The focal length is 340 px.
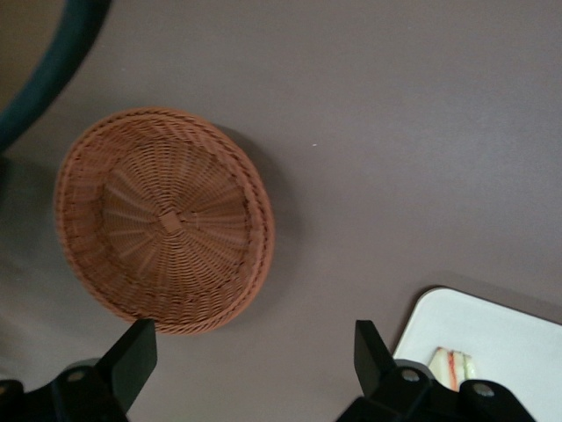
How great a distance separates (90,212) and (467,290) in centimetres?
51.2

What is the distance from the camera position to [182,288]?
484mm

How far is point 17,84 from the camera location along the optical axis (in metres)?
0.468

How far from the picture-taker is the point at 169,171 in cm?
44.5

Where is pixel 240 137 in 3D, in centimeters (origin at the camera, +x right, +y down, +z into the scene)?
(-5.5, -9.9, 43.4)

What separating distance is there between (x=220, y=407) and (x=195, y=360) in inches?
3.51

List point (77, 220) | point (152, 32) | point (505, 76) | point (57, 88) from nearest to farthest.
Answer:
point (57, 88), point (505, 76), point (152, 32), point (77, 220)

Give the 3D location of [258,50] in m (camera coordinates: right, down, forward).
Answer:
(-0.030, -0.198, 0.407)

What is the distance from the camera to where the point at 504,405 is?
0.294 ft

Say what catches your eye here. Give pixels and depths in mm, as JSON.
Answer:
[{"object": "tray", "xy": [500, 333], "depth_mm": 435}, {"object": "reddish-brown woven basket", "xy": [162, 221], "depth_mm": 460}]

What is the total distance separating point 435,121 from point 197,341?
0.448 meters

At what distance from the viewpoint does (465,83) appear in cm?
38.0

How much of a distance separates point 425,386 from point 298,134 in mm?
357

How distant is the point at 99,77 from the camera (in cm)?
44.7

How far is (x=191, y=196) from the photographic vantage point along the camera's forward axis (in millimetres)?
447

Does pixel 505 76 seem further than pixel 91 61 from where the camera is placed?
No

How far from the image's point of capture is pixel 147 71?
435mm

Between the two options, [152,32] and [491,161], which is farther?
[152,32]
